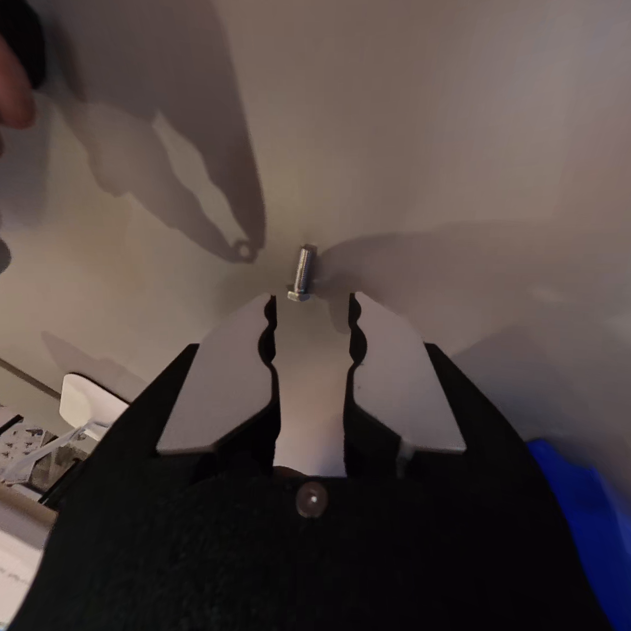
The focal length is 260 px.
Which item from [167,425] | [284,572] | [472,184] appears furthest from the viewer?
[472,184]

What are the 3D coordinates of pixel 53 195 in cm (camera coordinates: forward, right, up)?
(17.6, -17.4, 8.0)

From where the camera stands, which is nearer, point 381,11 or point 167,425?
point 167,425

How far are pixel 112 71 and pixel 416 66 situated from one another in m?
0.140

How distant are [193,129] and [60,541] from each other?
15.9cm

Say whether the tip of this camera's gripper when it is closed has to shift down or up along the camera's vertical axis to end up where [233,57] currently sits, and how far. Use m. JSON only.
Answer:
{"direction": "up", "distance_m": 0.100}

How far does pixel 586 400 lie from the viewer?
0.160 meters

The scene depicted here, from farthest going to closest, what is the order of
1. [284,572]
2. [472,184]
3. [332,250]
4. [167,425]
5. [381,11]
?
1. [332,250]
2. [472,184]
3. [381,11]
4. [167,425]
5. [284,572]

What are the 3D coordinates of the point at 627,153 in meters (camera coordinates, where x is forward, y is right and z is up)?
(0.098, 0.116, 0.060)

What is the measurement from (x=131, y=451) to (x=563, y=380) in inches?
8.33

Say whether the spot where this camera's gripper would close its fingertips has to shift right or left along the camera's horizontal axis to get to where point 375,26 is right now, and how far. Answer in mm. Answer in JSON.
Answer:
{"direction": "right", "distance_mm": 23}

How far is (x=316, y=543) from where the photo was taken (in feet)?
0.143

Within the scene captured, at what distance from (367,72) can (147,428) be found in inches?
5.67

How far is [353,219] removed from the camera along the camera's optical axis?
0.137 m

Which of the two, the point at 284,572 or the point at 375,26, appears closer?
the point at 284,572

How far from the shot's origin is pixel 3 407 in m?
1.653

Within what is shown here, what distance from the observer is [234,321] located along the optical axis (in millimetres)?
104

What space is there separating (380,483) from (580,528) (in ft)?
0.539

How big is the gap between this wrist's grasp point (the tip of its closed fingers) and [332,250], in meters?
0.029

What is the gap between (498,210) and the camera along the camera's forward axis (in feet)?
0.388

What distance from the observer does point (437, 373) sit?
0.081 m

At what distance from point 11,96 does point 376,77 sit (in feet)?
0.463

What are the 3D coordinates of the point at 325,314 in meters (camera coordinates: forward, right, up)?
(0.174, 0.007, 0.001)

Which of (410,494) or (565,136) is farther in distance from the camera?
(565,136)

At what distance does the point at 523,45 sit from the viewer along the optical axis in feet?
0.298

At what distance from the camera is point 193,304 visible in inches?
7.84

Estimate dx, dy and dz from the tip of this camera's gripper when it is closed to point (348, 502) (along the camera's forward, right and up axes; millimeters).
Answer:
(-95, 7, -44)
